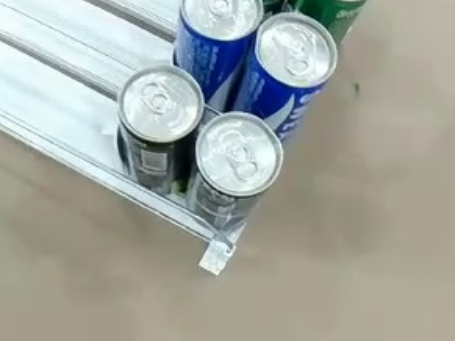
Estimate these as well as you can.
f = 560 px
To crop the dark can near (x=158, y=97) out of the photo while keeping the blue Pocari Sweat can near (x=221, y=3), which edge should you trim from: top or bottom? bottom
Suppose the photo fades out column by column, beginning on the left. Is the dark can near (x=158, y=97) gone before the middle of the picture? yes
Sorting the dark can near (x=158, y=97) and the blue Pocari Sweat can near (x=221, y=3) by pixel row counted from the top, largest first, which ends up first in the list: the blue Pocari Sweat can near (x=221, y=3) or the dark can near (x=158, y=97)? the dark can
